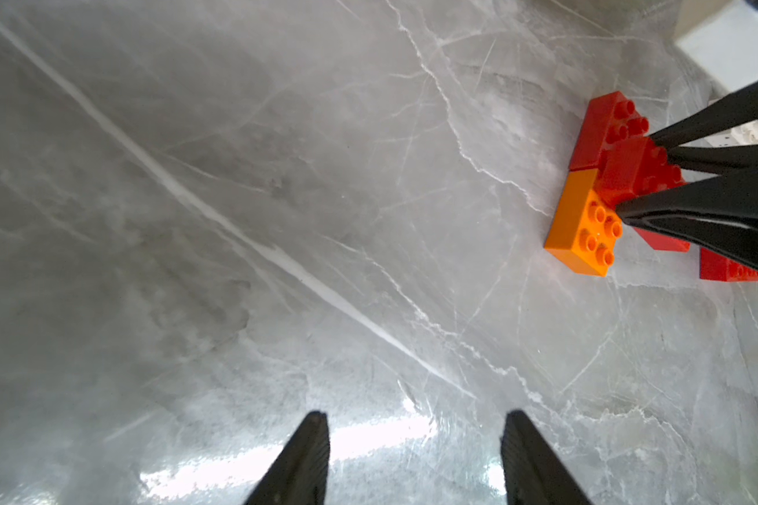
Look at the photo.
How far forward until the jaws are level with the orange lego brick at pixel column 585, row 233 in centimeters? Roughly is fine. Return JSON. Answer: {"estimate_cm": 12}
need to line the fingers up with the orange lego brick at pixel column 585, row 233, which way, left or right? Return JSON. Answer: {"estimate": "right"}
